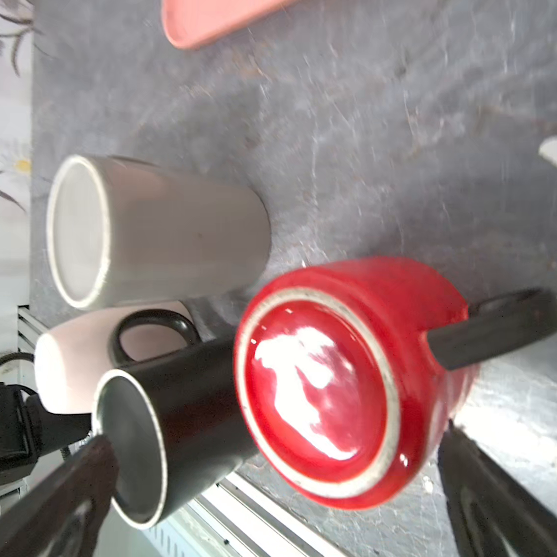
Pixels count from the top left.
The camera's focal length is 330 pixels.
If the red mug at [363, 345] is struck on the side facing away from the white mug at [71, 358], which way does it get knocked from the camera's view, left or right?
left
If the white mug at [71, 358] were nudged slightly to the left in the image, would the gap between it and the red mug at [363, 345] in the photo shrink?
no
